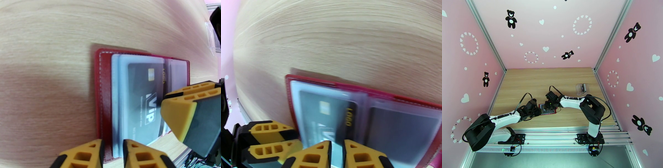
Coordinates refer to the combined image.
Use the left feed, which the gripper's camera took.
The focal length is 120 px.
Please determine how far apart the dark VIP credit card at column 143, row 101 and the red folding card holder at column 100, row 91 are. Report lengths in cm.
4.1 centimeters
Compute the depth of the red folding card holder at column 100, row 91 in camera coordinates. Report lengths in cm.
8.4 centimeters
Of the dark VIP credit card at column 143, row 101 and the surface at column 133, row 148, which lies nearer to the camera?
The surface at column 133, row 148
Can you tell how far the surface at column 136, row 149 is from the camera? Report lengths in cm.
7.2 centimeters
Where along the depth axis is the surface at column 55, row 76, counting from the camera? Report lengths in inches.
2.8 inches
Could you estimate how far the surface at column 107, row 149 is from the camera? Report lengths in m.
0.093 meters
